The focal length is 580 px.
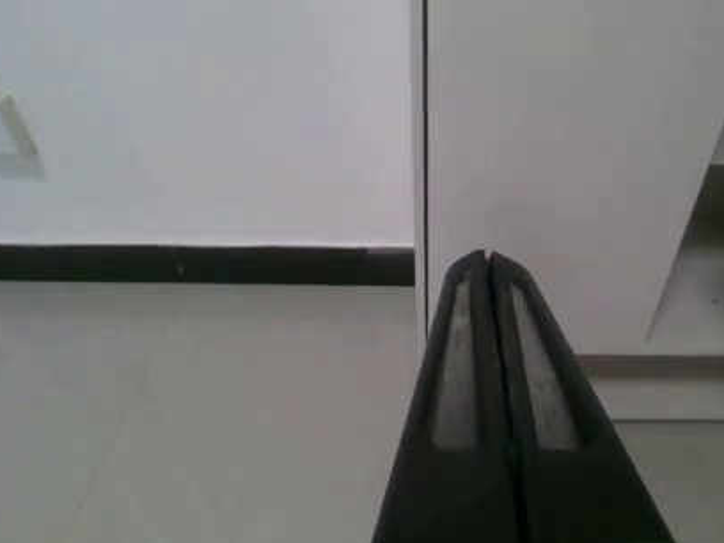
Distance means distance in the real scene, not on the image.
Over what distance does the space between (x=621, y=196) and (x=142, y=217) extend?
0.697m

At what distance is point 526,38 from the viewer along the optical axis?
0.438 meters

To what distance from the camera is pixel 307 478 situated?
2.316ft

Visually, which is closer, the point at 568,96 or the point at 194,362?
the point at 568,96

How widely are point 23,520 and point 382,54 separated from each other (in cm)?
70.0

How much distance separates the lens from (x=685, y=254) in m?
0.738

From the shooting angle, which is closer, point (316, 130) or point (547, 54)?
point (547, 54)

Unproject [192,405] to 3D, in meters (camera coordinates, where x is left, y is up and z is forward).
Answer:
(0.226, -0.181, 0.799)

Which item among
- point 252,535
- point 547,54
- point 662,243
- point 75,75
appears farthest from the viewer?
point 75,75

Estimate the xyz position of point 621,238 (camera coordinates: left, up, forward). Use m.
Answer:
(-0.257, 0.033, 0.544)

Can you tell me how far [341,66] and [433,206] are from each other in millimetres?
306

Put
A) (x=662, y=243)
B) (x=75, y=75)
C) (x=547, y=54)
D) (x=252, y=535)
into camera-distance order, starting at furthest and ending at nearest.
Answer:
(x=75, y=75)
(x=252, y=535)
(x=662, y=243)
(x=547, y=54)

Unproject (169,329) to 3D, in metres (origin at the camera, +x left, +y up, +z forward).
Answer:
(0.285, -0.088, 0.900)

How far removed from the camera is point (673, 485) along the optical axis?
26.12 inches

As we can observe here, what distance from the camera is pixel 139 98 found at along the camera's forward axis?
806 millimetres

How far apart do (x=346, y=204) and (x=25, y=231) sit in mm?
497

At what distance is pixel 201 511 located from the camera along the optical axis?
68.6cm

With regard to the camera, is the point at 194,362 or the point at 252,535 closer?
the point at 252,535

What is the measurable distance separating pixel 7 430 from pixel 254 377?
0.316 metres

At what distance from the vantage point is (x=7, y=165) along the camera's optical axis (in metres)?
0.886

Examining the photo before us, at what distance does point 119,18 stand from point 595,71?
1.920 feet

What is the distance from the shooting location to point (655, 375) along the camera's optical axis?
762 millimetres

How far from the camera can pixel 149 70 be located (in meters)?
0.783
